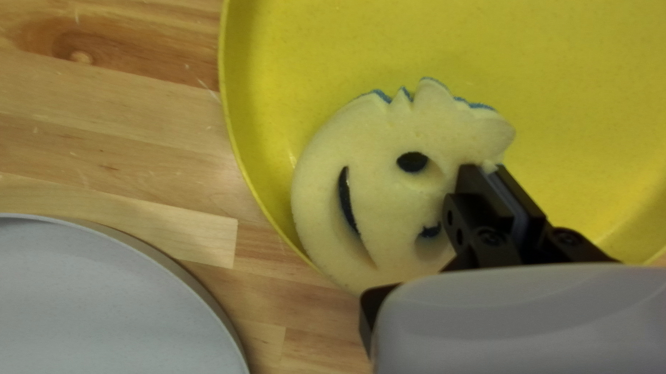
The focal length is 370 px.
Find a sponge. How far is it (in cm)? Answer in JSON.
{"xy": [368, 138], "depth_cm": 15.2}
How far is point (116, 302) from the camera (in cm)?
23.6
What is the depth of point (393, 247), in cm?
16.9
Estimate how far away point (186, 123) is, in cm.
20.2
